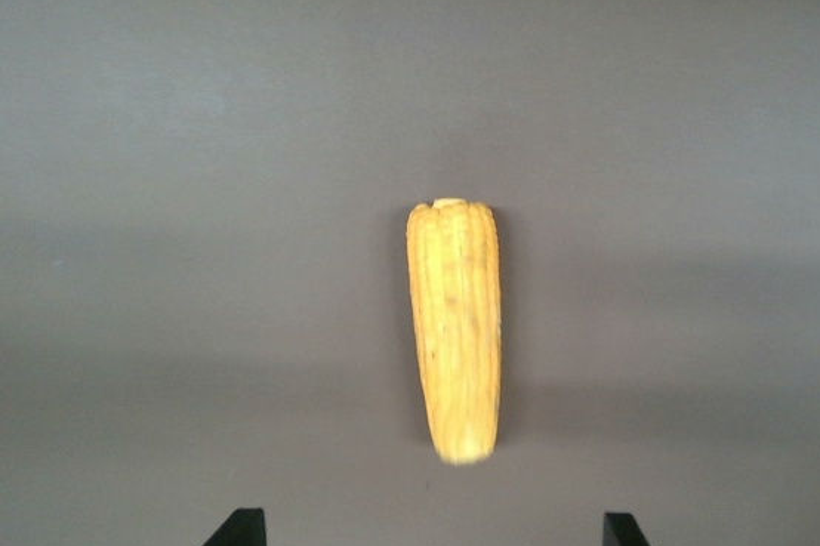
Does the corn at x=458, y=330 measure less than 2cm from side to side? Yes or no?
No.
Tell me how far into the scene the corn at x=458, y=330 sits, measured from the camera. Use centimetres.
31.7cm.
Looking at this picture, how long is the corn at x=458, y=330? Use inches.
6.1in.
